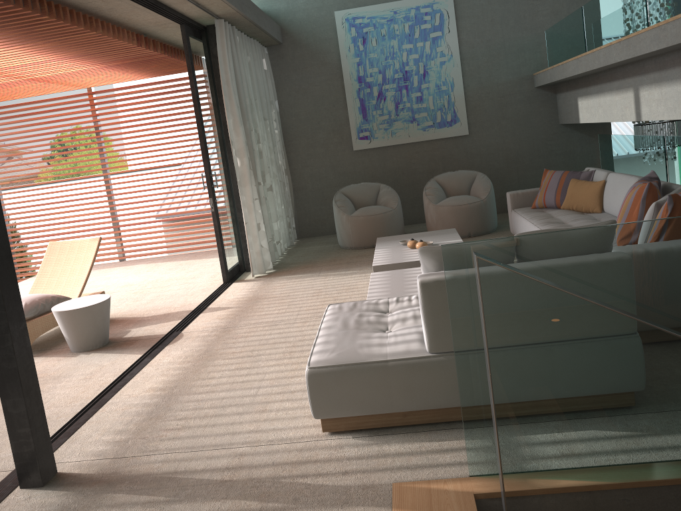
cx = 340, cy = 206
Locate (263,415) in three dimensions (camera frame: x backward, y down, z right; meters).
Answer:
(-3.25, 1.16, -0.42)

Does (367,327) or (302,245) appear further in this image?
(302,245)

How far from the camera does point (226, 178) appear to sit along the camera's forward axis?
278 inches

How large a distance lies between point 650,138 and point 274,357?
514cm

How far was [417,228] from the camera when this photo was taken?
28.0ft

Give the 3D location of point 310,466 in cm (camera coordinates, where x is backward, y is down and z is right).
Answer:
(-267, 118, -14)

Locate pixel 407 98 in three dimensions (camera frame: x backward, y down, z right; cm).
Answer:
(-867, -159, 99)

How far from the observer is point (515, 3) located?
8.40 metres

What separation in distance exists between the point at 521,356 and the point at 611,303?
1.33 ft

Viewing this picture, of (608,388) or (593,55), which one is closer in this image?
(608,388)

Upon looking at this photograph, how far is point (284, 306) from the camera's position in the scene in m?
5.40

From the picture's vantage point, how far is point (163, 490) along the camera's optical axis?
8.70 feet

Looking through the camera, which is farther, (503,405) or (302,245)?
(302,245)

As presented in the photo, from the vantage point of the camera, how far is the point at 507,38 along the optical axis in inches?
334

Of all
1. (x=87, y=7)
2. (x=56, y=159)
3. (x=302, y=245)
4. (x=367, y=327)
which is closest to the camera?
(x=367, y=327)

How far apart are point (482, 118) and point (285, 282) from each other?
4.12 meters

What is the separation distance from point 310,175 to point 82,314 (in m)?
4.66

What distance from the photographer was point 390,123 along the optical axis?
28.7 ft

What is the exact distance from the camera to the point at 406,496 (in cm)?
235

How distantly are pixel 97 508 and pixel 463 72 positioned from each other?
24.3 feet

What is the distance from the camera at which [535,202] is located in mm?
6293

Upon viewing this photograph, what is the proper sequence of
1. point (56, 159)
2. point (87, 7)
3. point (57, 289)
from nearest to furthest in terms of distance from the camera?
point (87, 7) < point (57, 289) < point (56, 159)

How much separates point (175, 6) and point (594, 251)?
4898mm
